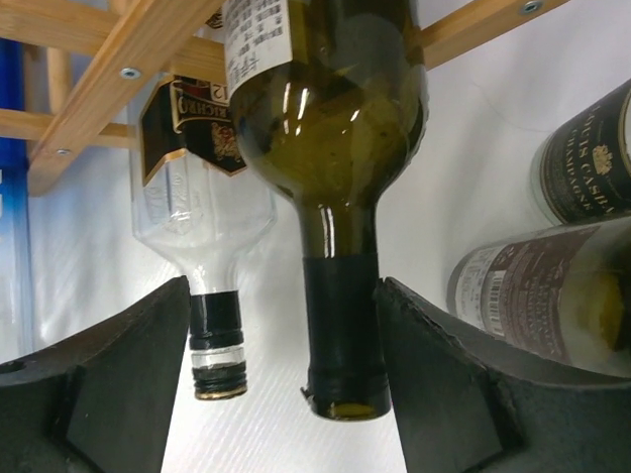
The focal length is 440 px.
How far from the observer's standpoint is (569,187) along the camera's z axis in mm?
253

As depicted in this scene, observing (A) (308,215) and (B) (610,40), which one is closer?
(A) (308,215)

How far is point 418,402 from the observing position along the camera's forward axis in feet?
0.343

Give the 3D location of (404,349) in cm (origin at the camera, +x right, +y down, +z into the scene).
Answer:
(2.3, 3.0, 11.6)

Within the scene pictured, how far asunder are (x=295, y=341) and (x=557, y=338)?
188 millimetres

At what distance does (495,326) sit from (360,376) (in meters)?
0.088

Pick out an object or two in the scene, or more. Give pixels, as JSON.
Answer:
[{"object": "clear bottle", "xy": [199, 185]}]

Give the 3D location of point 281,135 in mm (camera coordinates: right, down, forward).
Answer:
(-12, -33, 144)

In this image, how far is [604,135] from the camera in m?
0.218

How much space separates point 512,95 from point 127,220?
29.5 centimetres

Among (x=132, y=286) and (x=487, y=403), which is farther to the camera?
(x=132, y=286)

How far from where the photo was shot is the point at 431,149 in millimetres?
318

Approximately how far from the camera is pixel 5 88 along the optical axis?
27.1cm

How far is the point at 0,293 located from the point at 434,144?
29.6 centimetres

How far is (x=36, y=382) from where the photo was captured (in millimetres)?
59

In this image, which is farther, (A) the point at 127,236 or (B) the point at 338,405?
(A) the point at 127,236

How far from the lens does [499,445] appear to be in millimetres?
66

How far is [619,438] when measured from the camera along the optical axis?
48mm
